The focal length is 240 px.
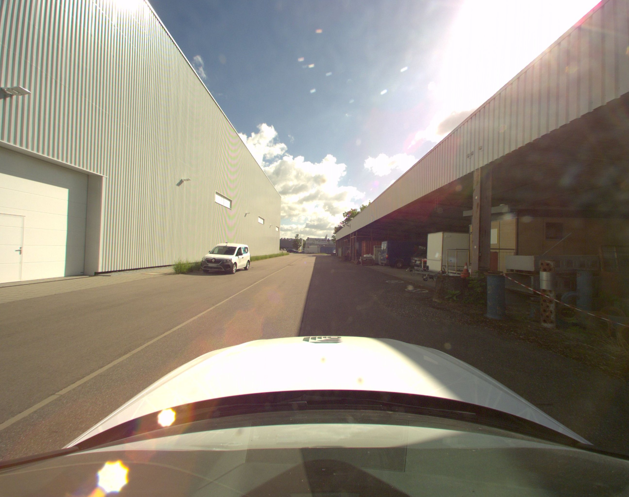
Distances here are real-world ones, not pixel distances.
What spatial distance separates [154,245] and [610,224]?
20.4 m

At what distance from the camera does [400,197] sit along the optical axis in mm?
13284

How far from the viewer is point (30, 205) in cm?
843

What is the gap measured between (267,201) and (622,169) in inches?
1633

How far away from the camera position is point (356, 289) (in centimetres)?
899

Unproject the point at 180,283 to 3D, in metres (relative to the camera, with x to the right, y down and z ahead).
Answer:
(-5.78, 1.49, 9.86)

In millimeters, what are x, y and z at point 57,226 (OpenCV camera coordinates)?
(-10343, -794, 9305)

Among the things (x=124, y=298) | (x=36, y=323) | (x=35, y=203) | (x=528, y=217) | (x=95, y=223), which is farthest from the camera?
(x=95, y=223)

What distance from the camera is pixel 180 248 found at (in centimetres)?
1658

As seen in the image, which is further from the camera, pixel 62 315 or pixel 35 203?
pixel 35 203

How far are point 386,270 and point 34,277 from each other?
1732 centimetres

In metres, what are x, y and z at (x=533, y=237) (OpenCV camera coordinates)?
(7.17, -0.31, 7.85)

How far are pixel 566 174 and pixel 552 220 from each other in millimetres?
4956

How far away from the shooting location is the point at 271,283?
1090 cm

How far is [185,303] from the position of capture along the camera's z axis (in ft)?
22.0

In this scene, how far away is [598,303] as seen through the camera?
4916 millimetres

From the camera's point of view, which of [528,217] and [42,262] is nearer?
[528,217]

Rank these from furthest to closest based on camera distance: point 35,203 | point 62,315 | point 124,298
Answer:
point 35,203 > point 124,298 > point 62,315

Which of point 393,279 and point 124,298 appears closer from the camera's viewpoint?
point 124,298

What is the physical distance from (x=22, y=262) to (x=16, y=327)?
622 centimetres

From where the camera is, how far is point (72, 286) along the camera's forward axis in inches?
315

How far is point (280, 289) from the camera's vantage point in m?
9.16

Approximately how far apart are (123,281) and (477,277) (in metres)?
12.6
